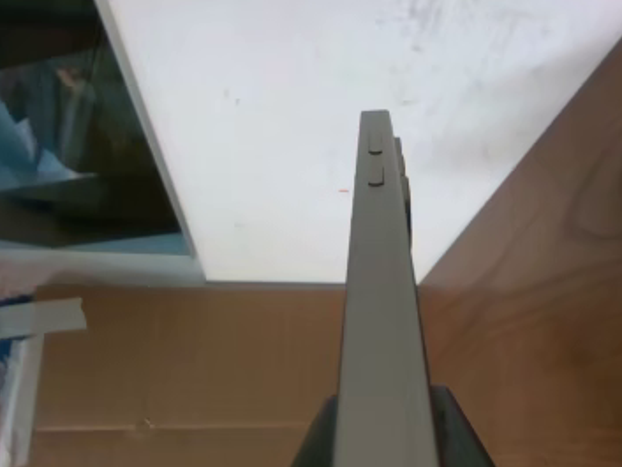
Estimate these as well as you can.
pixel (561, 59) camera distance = 0.408 meters.
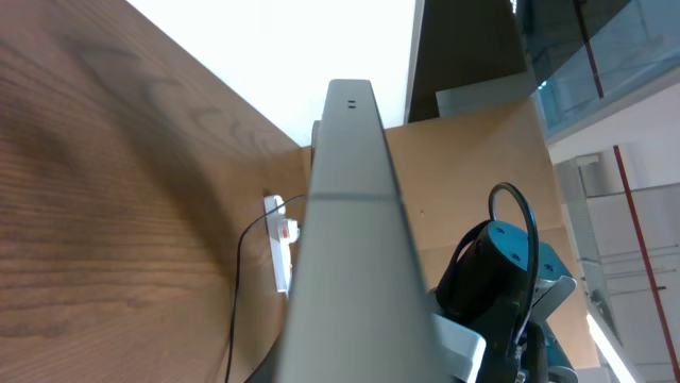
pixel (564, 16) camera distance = 2.953 meters.
